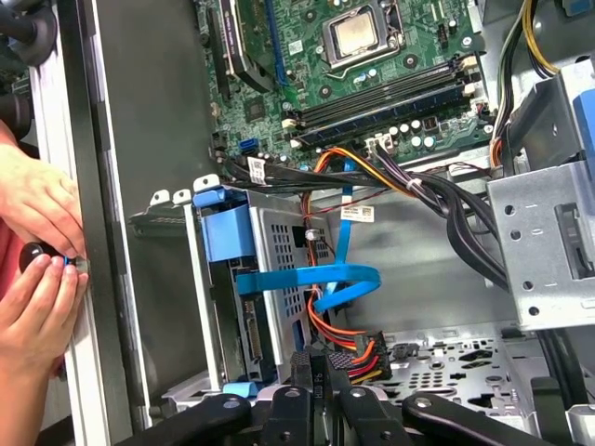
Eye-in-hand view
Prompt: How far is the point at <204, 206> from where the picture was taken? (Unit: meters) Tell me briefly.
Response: Measured from the camera, the point at <204, 206> is 0.209m away.

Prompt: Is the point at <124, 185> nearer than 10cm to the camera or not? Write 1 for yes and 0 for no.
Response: 0

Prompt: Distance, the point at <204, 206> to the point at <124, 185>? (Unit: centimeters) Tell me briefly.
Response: The real-world distance between the point at <204, 206> and the point at <124, 185> is approximately 5.9cm.

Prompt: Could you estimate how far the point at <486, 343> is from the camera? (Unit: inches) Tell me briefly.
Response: In camera coordinates, the point at <486, 343> has a depth of 10.8in.

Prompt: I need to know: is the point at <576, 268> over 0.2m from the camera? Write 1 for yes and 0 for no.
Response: 0

